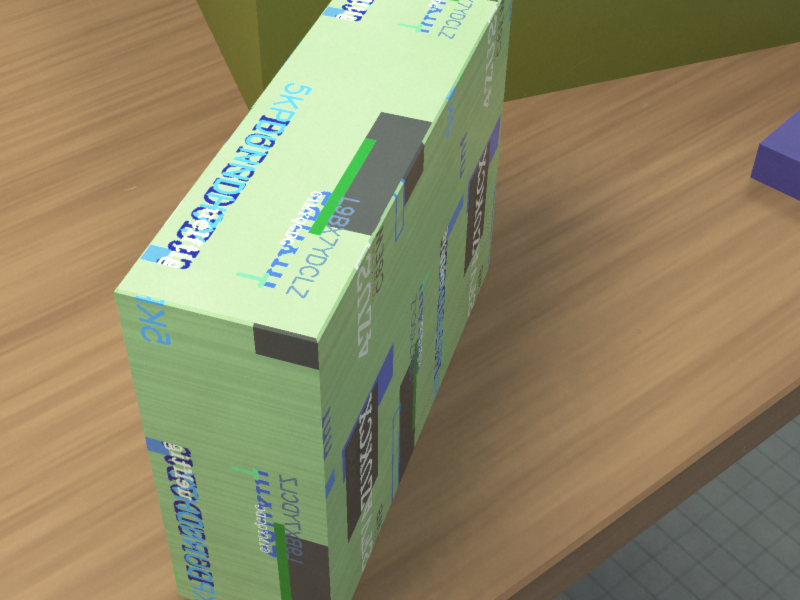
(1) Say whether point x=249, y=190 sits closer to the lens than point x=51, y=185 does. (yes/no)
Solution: yes
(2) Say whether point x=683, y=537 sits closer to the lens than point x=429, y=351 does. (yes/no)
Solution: no
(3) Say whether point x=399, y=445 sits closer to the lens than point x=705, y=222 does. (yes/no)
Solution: yes
